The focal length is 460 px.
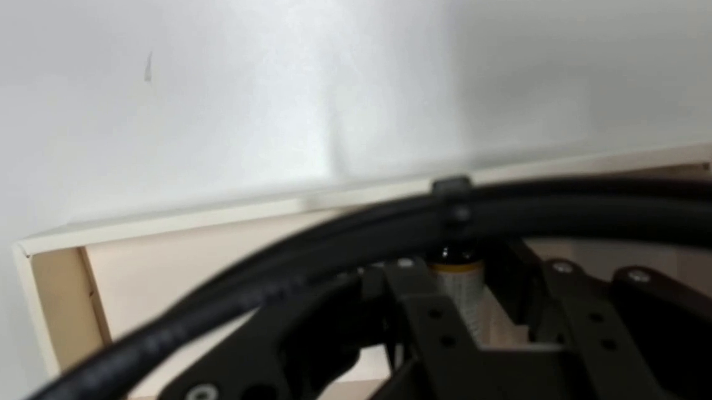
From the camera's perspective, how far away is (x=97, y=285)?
0.216 metres

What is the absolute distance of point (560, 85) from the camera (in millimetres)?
167

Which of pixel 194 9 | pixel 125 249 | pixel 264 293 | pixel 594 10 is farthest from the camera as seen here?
pixel 125 249

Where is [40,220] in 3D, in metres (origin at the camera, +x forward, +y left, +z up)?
(0.217, 0.146, -0.009)

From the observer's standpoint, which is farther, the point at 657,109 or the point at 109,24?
the point at 109,24

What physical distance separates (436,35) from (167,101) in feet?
0.375

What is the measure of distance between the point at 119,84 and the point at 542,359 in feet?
0.629

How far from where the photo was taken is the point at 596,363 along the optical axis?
0.277 ft

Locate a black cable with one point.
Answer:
(342, 247)

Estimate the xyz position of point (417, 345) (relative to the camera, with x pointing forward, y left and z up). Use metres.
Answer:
(0.087, -0.012, -0.028)

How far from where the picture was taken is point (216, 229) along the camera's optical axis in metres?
0.199

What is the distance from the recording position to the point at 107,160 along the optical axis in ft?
0.674

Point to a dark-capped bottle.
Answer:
[464,291]

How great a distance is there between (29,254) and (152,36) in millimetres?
103

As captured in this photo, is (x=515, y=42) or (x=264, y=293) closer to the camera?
(x=264, y=293)

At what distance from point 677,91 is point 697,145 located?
0.94 inches

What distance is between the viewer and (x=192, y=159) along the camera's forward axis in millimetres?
198

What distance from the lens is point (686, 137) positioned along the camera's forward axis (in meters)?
0.163

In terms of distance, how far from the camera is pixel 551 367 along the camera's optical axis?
0.091 m
